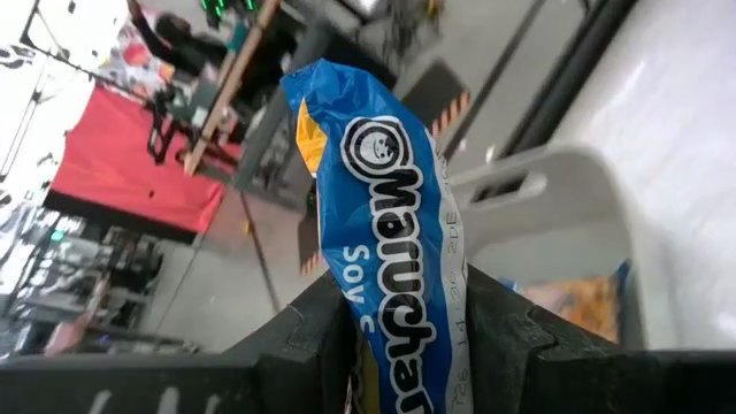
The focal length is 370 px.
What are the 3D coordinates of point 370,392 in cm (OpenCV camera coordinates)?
(0.0, 3.8, 7.8)

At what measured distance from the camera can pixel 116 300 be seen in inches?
176.70

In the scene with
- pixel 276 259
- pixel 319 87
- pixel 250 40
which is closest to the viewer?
pixel 319 87

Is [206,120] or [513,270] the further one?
[206,120]

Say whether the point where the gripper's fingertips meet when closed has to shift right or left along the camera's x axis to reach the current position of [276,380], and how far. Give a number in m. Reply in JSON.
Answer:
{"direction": "left", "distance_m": 0.020}

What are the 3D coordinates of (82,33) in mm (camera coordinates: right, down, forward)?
(-2401, -1464, 3058)

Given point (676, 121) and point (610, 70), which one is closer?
point (676, 121)

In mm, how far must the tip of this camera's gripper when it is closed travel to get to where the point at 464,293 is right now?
30

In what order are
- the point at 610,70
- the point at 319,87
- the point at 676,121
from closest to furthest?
the point at 319,87
the point at 676,121
the point at 610,70

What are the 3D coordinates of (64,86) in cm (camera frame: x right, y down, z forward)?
(-270.9, -109.1, 325.5)

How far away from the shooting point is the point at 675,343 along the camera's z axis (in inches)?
7.27

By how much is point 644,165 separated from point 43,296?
4999mm

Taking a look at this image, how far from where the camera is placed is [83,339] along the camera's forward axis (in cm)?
276.5

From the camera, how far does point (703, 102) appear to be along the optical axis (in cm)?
21.8

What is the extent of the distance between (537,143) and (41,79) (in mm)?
4271

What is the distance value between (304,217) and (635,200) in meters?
2.483

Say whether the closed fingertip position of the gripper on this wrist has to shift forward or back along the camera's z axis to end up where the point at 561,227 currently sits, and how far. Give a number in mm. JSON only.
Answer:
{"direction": "forward", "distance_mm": 139}

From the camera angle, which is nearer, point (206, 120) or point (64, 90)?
point (206, 120)

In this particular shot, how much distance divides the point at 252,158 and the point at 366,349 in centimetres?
239.0

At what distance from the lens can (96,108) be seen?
3087mm

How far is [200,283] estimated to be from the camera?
13.137ft

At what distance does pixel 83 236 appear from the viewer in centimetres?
390.6

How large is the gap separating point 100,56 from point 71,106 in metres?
0.567

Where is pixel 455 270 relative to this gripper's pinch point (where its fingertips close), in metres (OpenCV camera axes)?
(0.008, -0.006, -0.029)

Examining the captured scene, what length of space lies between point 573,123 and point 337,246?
0.889ft

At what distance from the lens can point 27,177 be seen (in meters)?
3.500

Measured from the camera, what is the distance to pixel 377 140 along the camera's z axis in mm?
79
